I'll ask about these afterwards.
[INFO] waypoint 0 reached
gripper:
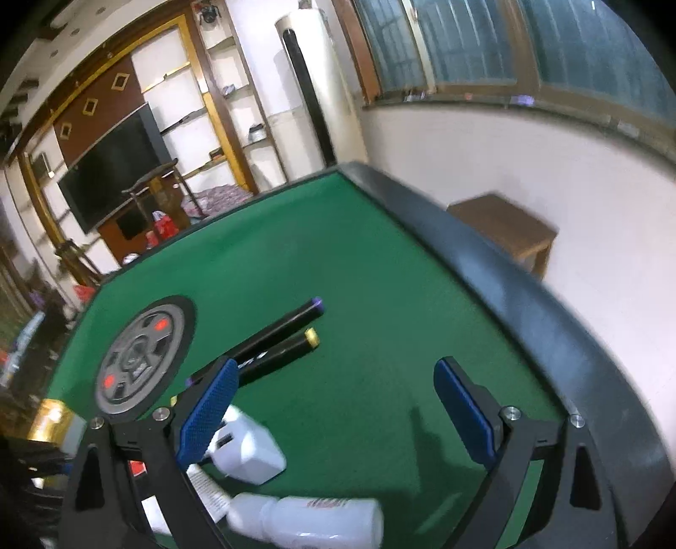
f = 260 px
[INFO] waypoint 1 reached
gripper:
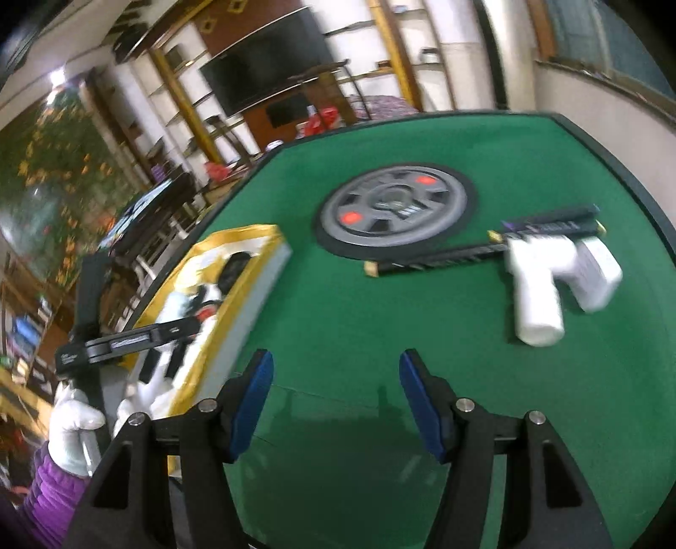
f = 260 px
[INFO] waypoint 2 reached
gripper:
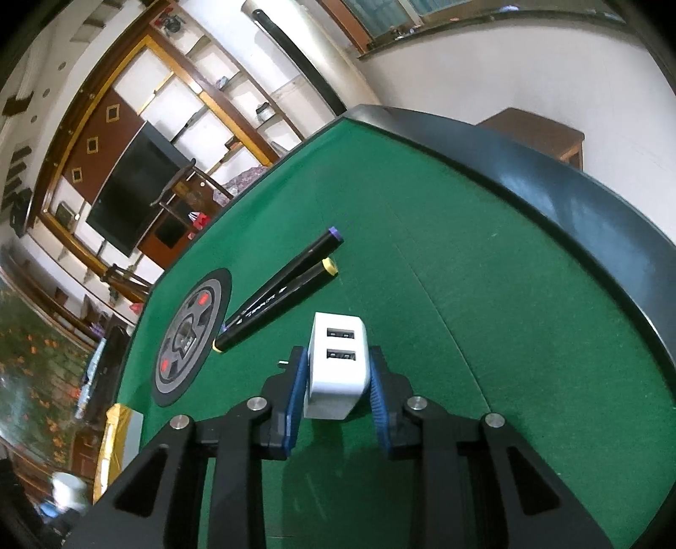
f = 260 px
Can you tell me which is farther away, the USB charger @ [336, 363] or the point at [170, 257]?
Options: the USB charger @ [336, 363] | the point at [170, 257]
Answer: the point at [170, 257]
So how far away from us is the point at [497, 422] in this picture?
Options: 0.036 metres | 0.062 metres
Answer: 0.062 metres
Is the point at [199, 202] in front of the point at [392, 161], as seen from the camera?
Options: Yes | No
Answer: No
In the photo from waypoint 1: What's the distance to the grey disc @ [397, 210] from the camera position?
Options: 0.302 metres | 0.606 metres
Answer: 0.302 metres
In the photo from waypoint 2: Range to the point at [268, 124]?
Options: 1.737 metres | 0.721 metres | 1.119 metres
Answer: 1.737 metres
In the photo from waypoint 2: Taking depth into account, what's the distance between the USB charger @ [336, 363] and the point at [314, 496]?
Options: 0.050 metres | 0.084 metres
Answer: 0.084 metres
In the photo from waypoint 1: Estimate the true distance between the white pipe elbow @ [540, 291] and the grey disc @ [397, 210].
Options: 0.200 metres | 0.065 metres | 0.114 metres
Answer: 0.200 metres
